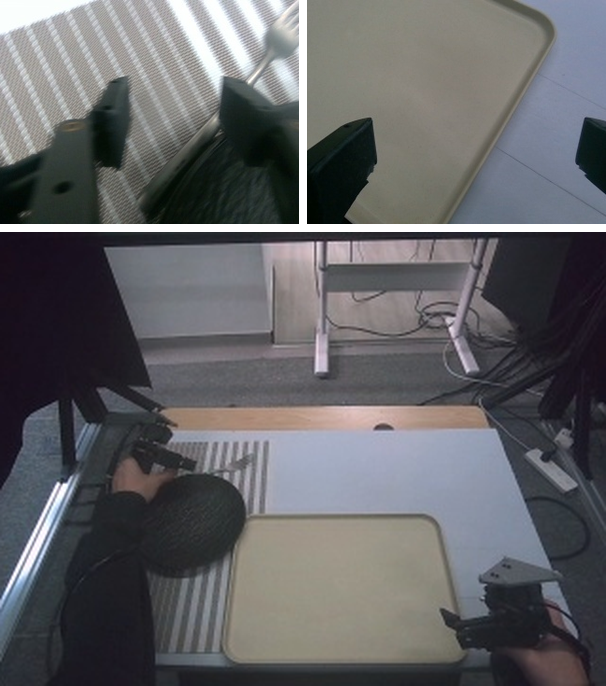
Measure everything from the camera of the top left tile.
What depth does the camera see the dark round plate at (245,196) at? I'd estimate 10.3 cm.
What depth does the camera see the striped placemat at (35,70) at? I'd estimate 11.7 cm.
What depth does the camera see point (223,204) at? I'd estimate 10.1 cm.
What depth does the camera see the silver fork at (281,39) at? I'd estimate 12.9 cm.
